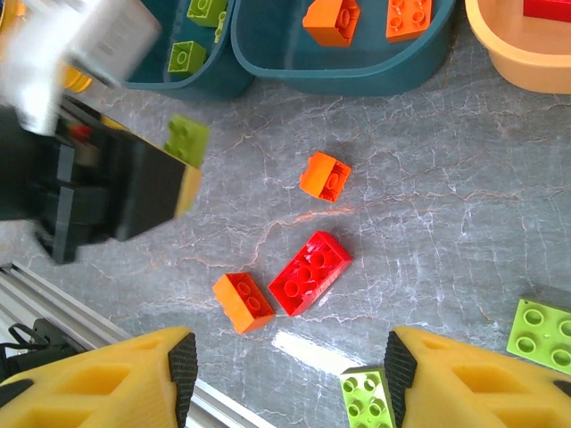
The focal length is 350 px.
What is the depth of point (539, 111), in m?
0.22
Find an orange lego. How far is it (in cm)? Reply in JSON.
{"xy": [330, 21], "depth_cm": 26.3}
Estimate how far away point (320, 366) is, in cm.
27.5
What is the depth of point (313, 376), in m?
0.28
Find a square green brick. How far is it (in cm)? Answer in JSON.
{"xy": [540, 336], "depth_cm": 19.0}
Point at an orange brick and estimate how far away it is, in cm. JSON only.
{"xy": [238, 294], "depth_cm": 28.6}
